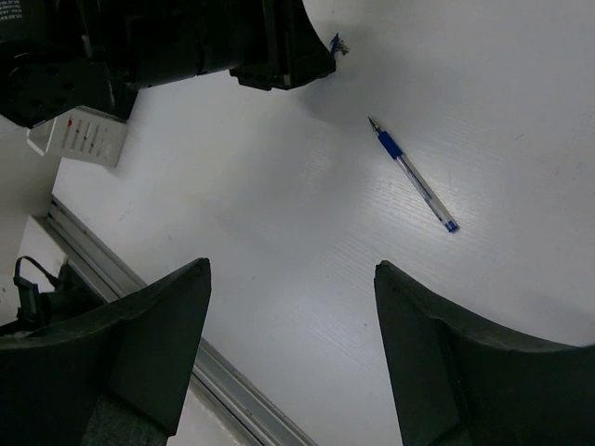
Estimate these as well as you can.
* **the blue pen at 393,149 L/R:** right
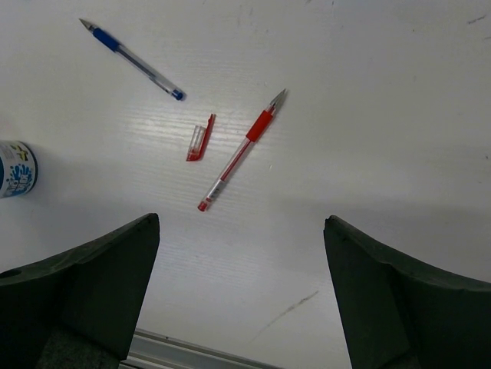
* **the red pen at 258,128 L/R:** right
